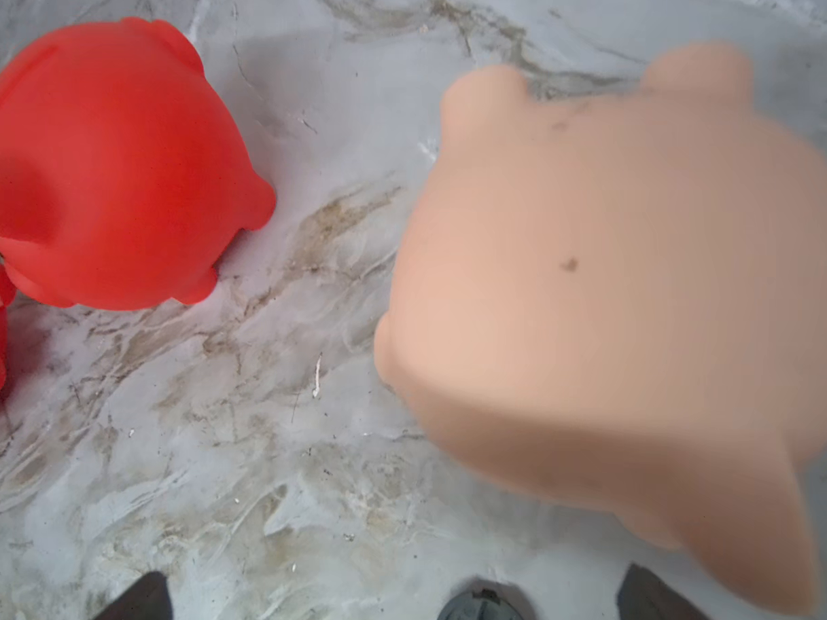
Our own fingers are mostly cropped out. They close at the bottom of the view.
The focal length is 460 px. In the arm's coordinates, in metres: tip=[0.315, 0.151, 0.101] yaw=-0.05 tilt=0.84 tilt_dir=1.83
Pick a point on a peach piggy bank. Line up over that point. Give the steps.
Peach piggy bank: pixel (639, 324)
Spot straight below the gripper: (475, 552)
Error right in the picture ≈ 0.051 m
Error up in the picture ≈ 0.046 m
Picture right, in the arm's axes = (cos(yaw), sin(yaw)) = (cos(-0.05), sin(-0.05)) = (0.999, -0.050)
Picture up, in the arm's axes = (-sin(yaw), cos(yaw)) = (0.050, 0.999)
Move = error right × picture right + error up × picture up = 0.051 × (0.999, -0.050) + 0.046 × (0.050, 0.999) = (0.053, 0.043) m
Target = tip + move = (0.315, 0.151) + (0.053, 0.043) = (0.368, 0.194) m
Distance to move = √(0.053² + 0.043²) = 0.068 m
Lined up before moving (within 0.02 m)? 0.068 ≥ 0.02, so no
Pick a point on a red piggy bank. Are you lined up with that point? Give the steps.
Red piggy bank: pixel (104, 182)
Spot straight below the gripper: (475, 552)
Error right in the picture ≈ -0.116 m
Error up in the picture ≈ 0.121 m
Picture right, in the arm's axes = (cos(yaw), sin(yaw)) = (cos(-0.05), sin(-0.05)) = (0.999, -0.050)
Picture up, in the arm's axes = (-sin(yaw), cos(yaw)) = (0.050, 0.999)
Move = error right × picture right + error up × picture up = -0.116 × (0.999, -0.050) + 0.121 × (0.050, 0.999) = (-0.110, 0.127) m
Target = tip + move = (0.315, 0.151) + (-0.110, 0.127) = (0.205, 0.278) m
Distance to move = √((-0.110)² + 0.127²) = 0.168 m
Lined up (within 0.02 m)? 0.168 ≥ 0.02, so no
